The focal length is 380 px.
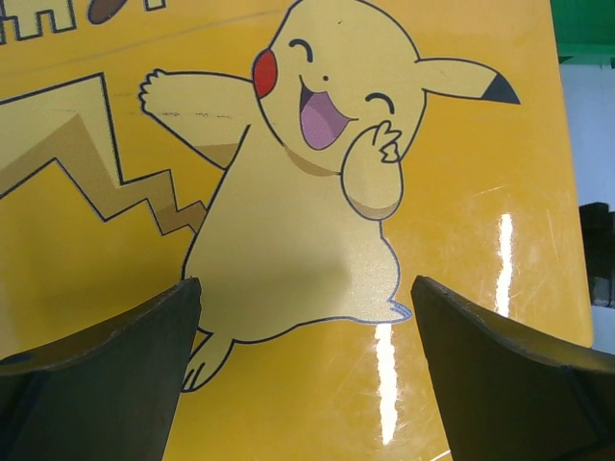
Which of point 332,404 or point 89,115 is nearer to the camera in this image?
point 89,115

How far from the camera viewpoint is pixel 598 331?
543mm

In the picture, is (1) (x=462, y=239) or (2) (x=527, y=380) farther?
(1) (x=462, y=239)

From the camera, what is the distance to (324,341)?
0.17 metres

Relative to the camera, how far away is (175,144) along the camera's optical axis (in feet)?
0.50

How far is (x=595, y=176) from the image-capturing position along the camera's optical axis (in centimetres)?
55.2

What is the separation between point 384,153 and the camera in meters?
0.19

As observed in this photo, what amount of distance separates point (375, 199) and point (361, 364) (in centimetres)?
8.1

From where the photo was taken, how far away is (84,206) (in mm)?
141

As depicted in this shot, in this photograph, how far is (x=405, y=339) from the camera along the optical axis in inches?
7.45

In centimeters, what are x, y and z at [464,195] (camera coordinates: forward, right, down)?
(20.1, 8.3, -2.1)

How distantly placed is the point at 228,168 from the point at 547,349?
0.13 metres

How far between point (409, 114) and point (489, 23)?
7.7 centimetres

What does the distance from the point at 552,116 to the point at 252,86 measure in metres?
0.18

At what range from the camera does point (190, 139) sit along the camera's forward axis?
0.15 m

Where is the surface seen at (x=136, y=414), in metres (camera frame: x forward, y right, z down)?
(0.093, -0.043, 0.045)

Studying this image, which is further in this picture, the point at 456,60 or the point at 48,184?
the point at 456,60
